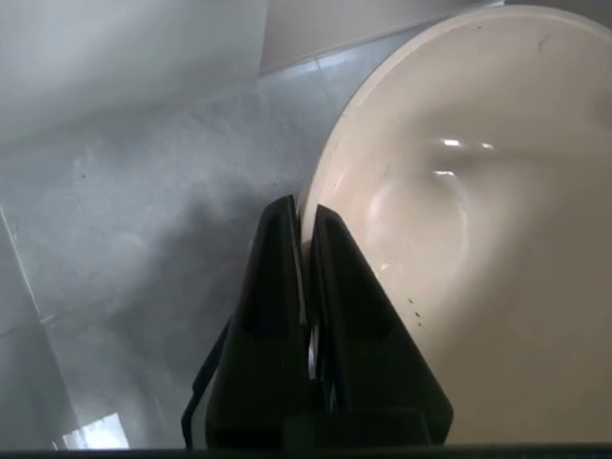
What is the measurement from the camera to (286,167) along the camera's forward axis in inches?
27.00

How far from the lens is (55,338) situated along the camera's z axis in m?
0.635

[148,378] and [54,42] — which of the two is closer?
[54,42]

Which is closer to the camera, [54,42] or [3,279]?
[54,42]

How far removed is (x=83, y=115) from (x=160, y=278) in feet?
1.090

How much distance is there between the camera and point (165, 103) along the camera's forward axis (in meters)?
0.454

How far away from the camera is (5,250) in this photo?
601mm

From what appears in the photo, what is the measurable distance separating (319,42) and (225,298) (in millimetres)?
422

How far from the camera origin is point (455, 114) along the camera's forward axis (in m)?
0.163

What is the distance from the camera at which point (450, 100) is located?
15.6 cm

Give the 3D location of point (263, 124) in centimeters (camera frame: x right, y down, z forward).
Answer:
(-7.1, -17.4, 67.7)

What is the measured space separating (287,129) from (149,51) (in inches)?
14.81

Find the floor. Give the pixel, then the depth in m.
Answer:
(100, 427), 0.668 m

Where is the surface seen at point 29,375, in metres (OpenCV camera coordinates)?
(-0.411, 0.218, 0.569)

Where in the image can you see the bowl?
(463, 191)

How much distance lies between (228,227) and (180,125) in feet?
0.604

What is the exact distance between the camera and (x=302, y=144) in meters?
0.689

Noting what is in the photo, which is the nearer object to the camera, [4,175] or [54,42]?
[54,42]

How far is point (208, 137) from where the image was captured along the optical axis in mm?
662
